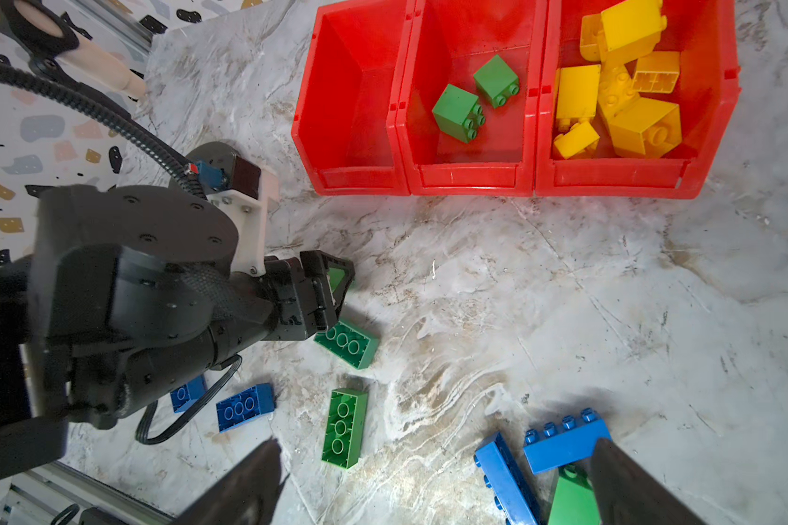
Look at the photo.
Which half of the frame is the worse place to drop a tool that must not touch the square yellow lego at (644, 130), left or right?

right

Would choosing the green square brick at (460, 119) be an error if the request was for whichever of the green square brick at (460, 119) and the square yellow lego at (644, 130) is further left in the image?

no

